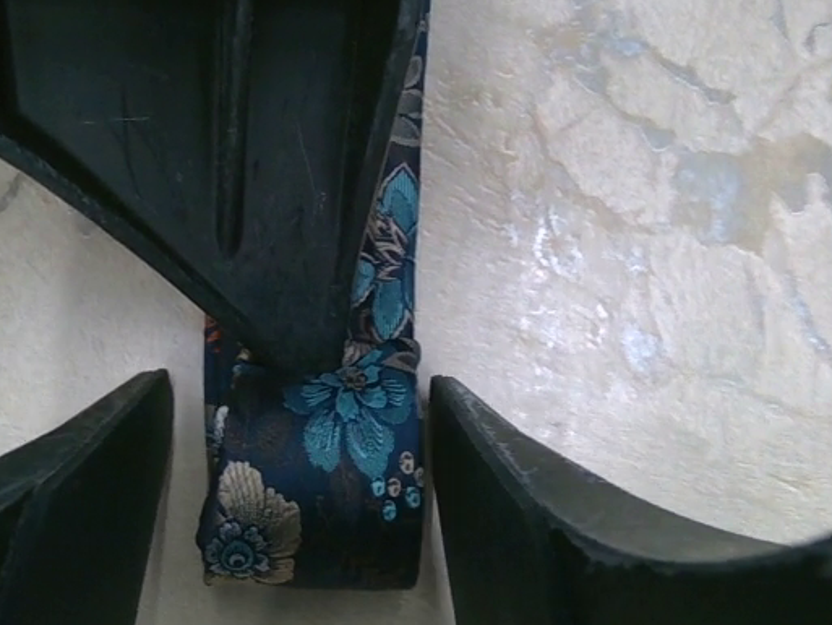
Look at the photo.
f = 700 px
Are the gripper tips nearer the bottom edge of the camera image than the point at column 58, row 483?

No.

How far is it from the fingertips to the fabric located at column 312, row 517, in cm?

About 3 centimetres straight-line.

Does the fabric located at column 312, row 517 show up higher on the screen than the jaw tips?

No.

